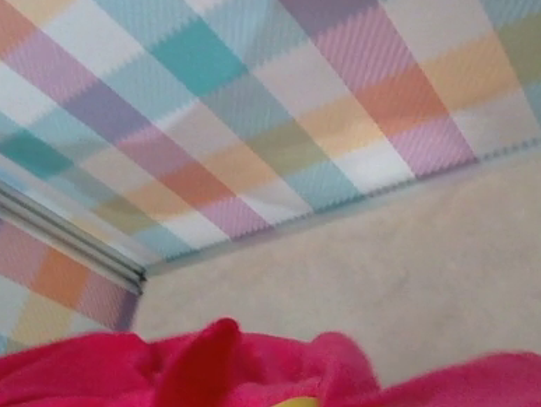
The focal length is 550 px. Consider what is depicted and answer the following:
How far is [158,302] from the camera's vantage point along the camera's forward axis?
0.967 meters

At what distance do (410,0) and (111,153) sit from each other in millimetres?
480

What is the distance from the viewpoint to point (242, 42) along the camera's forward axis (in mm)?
627

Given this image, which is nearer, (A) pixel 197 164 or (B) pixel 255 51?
(B) pixel 255 51

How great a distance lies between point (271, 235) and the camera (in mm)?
892

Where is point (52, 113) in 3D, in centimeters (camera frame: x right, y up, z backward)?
(-29.5, 12.1, -77.2)

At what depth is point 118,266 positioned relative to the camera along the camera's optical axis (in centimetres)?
106.0

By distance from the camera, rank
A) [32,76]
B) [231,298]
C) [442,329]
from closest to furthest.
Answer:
[442,329], [32,76], [231,298]

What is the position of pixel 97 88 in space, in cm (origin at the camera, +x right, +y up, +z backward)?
(-21.9, 14.5, -72.2)

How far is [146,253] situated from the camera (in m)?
1.043

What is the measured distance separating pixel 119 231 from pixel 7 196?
185 millimetres

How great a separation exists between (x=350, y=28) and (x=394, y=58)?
6.2 cm

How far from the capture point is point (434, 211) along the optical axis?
2.272 ft

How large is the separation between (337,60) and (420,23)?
0.101 meters

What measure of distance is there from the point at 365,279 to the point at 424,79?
0.851ft

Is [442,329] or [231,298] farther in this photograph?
[231,298]

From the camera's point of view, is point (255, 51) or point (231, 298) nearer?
point (255, 51)

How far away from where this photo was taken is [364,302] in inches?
26.95

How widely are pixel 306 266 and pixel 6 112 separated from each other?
46.6 cm

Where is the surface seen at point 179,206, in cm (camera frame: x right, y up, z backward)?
(-14.6, -0.5, -90.4)

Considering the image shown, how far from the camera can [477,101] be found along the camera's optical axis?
63.8 cm

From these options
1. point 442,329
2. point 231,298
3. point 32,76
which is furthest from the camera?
point 231,298

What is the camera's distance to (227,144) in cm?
77.0
